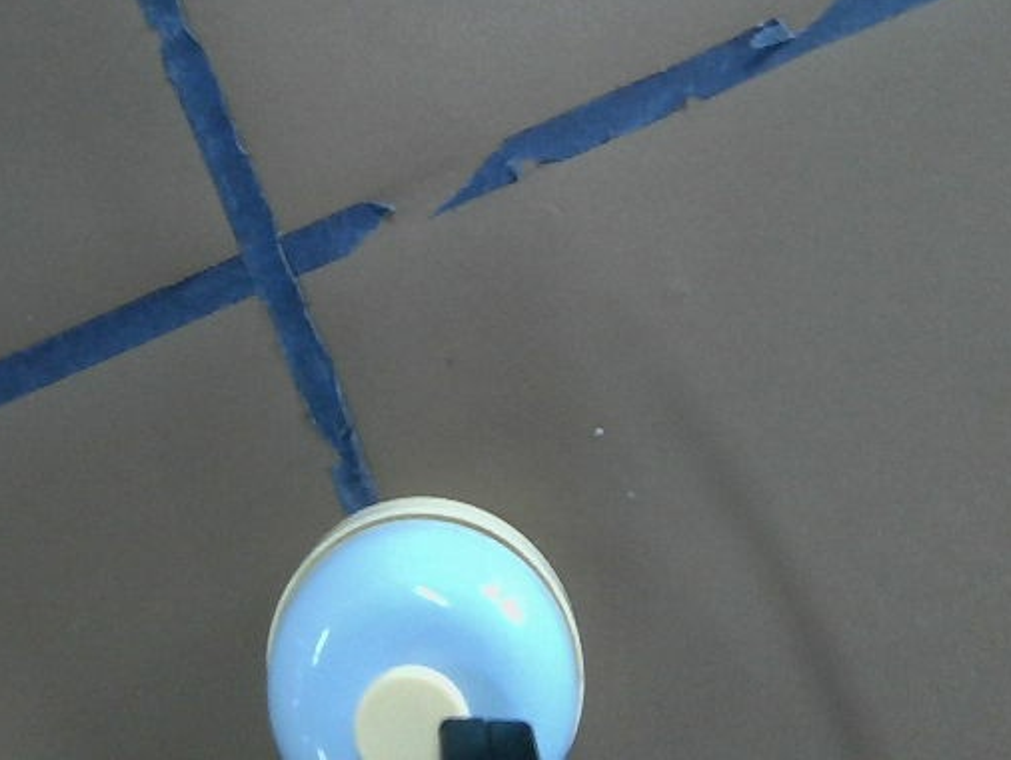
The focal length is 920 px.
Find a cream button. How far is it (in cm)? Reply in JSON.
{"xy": [400, 717], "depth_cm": 15.6}
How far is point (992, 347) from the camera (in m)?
0.195
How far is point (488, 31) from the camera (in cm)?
21.1
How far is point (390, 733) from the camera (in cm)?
15.6
